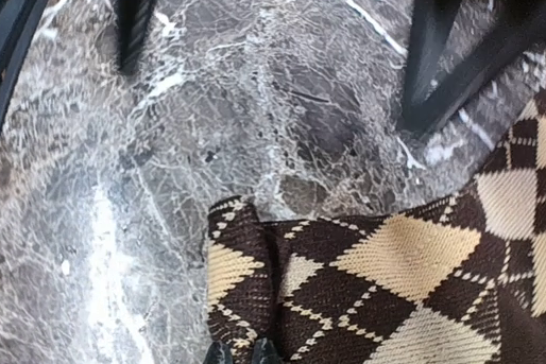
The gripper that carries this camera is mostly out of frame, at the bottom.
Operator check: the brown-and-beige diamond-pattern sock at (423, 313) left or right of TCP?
Right, I think.
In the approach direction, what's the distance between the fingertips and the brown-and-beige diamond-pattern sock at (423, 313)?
It's 9 mm.
